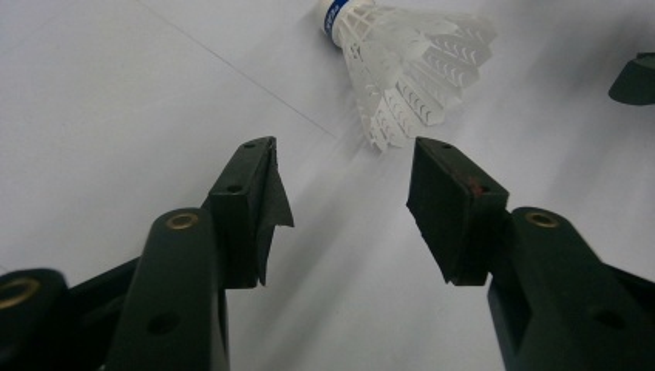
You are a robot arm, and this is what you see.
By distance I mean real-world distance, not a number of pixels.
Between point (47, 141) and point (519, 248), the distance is 7.3 in.
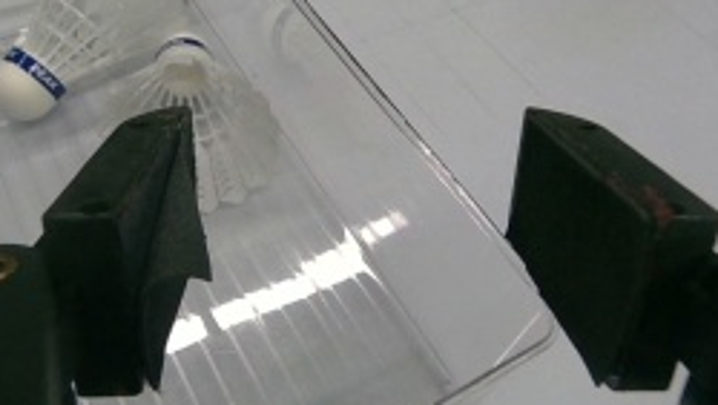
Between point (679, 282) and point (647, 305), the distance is 0.2 in.
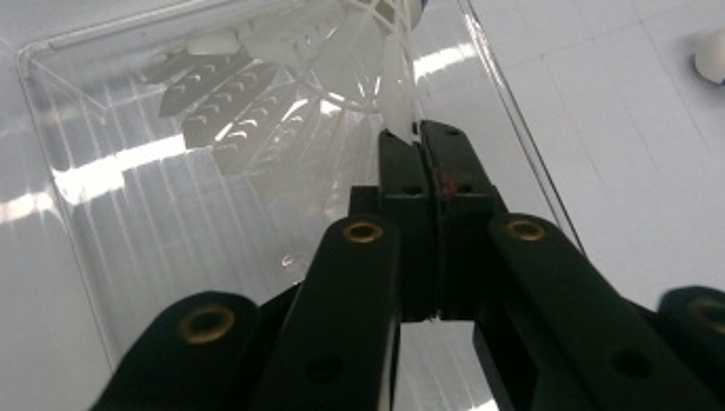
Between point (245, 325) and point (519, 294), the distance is 1.5 in.
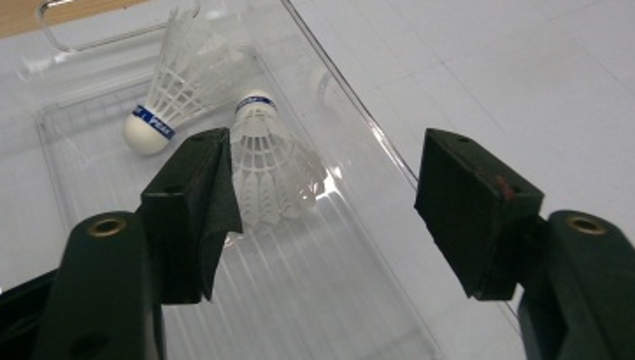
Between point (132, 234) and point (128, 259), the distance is 0.3 in.
